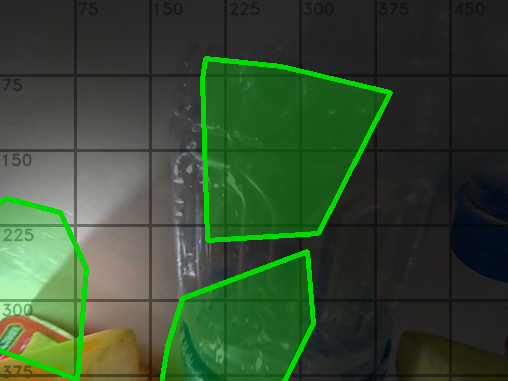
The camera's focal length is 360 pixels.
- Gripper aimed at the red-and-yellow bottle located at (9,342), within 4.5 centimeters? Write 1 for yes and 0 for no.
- 0
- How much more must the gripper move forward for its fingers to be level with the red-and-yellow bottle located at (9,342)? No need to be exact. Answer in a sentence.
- Depth-wise, along the approach, the red-and-yellow bottle located at (9,342) lies in front of the fingers by 4 centimeters.
